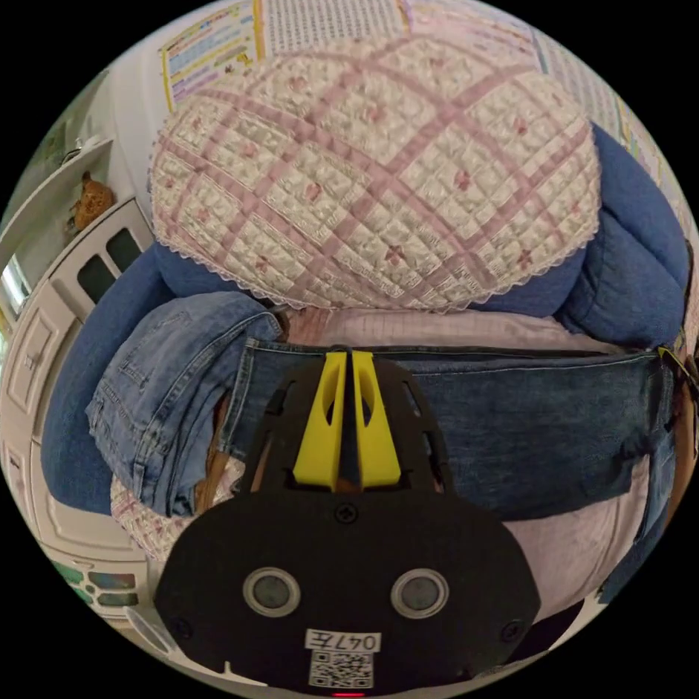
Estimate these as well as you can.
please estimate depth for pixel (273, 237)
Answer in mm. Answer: ~482 millimetres.
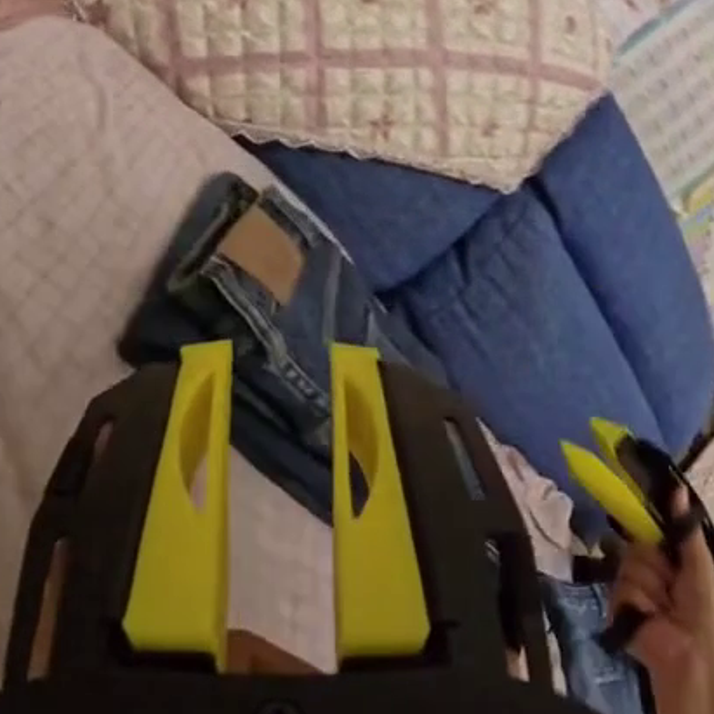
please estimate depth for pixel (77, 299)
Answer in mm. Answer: ~368 millimetres.
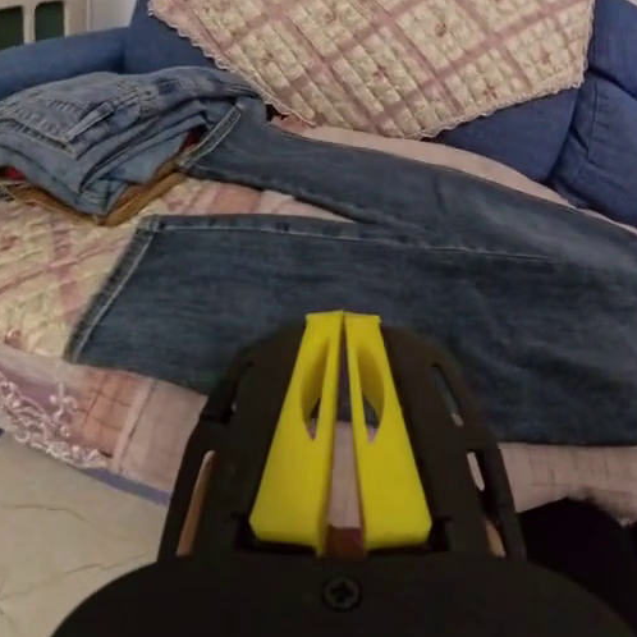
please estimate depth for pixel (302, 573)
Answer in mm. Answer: ~51 millimetres.
